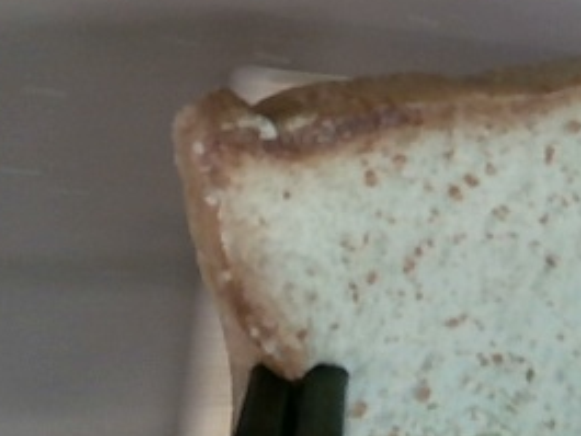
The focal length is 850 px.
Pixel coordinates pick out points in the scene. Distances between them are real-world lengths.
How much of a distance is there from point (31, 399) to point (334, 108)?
22.1cm

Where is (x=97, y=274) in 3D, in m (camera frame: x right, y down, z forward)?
(-0.068, 0.019, 0.313)

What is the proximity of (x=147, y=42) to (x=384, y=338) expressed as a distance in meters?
0.150

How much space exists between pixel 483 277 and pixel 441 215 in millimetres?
18

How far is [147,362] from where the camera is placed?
33.3 cm

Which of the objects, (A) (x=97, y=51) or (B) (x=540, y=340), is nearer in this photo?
(B) (x=540, y=340)

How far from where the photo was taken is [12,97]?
11.03 inches

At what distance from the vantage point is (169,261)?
316mm

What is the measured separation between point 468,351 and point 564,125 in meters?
0.051

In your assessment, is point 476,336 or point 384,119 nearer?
point 384,119

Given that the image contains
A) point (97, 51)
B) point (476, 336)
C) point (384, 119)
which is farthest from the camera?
point (97, 51)

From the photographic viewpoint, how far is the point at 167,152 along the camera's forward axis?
0.297m

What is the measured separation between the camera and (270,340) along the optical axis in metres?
0.165

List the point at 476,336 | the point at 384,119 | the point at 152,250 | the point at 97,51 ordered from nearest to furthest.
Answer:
the point at 384,119
the point at 476,336
the point at 97,51
the point at 152,250

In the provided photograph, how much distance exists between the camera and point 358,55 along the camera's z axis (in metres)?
0.292

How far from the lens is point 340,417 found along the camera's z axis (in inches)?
5.77

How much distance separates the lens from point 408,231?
0.165 metres

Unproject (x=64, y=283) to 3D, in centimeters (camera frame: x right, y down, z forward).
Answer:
(-7.9, 2.2, 31.3)

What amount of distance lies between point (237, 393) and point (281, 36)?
5.54 inches

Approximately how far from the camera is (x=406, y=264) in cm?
16.7

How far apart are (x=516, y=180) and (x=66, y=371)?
0.213 meters

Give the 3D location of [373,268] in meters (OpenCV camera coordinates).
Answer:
(0.016, 0.009, 0.166)

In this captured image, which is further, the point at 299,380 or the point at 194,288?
the point at 194,288
